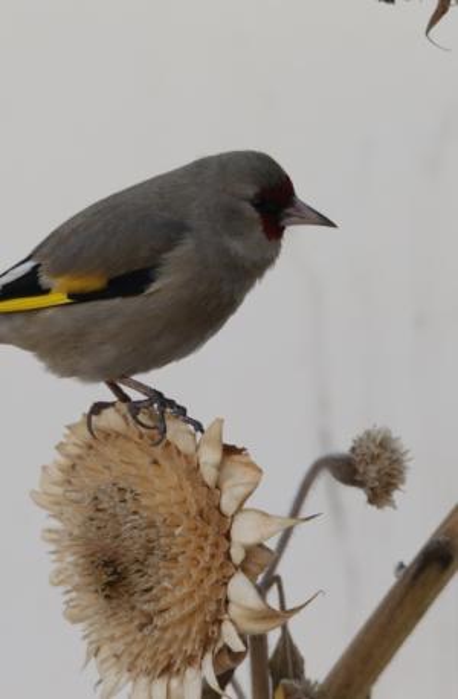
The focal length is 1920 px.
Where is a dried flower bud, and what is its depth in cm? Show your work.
Location: (373, 466)
Opposite edges: (351, 444), (399, 489)
Size in pixels = √((399 - 351)² + (489 - 444)²) = 66 px
Real size ≈ 1.8 cm
Distance = focal length · real size / size in pixels = 1920 · 1.8 / 66 = 52.4 cm
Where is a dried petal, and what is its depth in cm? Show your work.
Location: (258, 527)
Opposite edges: (231, 530), (303, 519)
Size in pixels = √((303 - 231)² + (530 - 519)²) = 73 px
Real size ≈ 1.8 cm
Distance = focal length · real size / size in pixels = 1920 · 1.8 / 73 = 47.3 cm
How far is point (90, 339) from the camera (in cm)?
58.6
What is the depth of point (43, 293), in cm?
58.8
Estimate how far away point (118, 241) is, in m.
0.589
